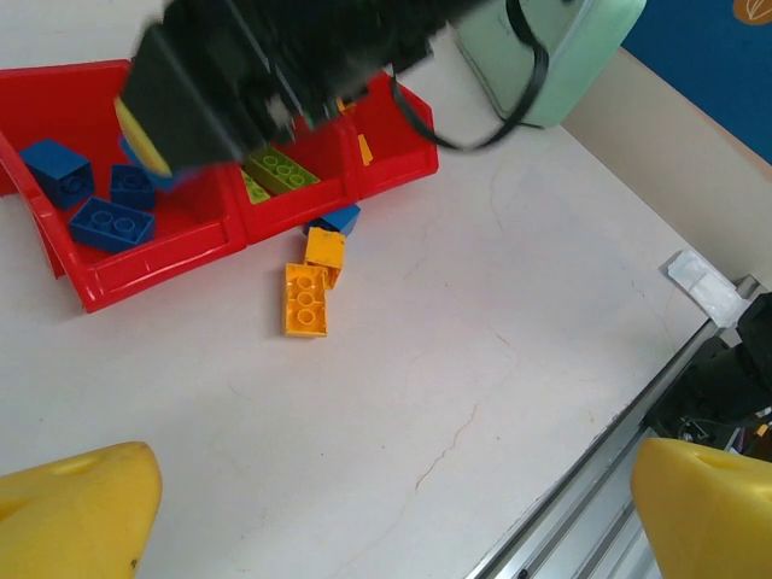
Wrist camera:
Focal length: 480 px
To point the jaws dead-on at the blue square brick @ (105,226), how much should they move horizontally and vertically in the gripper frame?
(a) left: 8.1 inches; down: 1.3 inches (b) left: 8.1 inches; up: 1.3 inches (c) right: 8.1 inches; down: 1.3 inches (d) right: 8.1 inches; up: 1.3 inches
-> (a)
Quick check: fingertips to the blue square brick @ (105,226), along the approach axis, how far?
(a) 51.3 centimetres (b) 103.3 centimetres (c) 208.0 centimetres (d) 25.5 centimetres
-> (d)
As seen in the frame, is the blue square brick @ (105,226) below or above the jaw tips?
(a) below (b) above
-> (b)
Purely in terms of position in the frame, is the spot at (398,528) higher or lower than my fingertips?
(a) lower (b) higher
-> (a)
